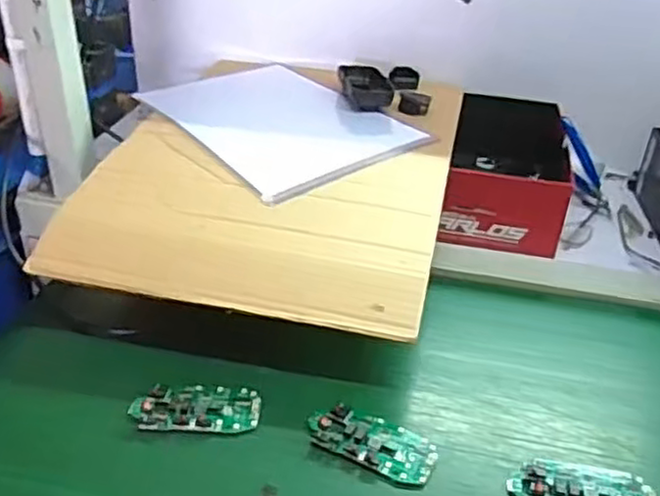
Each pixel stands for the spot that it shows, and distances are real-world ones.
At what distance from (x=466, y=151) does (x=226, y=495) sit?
617mm

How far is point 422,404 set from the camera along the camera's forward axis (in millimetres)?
561

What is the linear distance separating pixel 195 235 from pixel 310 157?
219 millimetres

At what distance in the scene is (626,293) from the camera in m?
0.70

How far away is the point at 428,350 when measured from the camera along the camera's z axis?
2.018 feet

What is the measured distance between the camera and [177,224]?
2.050 feet

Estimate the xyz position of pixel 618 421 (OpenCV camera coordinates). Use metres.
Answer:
(0.242, 0.146, 0.573)

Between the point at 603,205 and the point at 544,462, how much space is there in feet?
1.39

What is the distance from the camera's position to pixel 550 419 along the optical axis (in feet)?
1.82

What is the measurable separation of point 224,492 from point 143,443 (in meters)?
0.08

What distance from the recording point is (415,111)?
0.81 metres

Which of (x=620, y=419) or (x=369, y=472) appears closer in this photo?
(x=369, y=472)

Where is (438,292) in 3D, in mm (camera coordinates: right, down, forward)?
(108, 45, 683)

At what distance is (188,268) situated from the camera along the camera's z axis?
0.60m

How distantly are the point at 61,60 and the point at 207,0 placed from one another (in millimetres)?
312

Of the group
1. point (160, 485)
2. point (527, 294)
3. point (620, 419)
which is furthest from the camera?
point (527, 294)

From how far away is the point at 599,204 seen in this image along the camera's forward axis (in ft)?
2.74

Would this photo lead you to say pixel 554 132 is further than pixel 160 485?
Yes

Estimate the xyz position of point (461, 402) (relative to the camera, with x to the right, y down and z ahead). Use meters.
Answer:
(0.109, 0.128, 0.567)

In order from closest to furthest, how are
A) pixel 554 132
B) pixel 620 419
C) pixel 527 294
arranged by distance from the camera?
pixel 620 419 → pixel 527 294 → pixel 554 132

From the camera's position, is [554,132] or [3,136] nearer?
[3,136]

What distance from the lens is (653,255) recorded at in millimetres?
757

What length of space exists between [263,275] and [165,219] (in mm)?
111
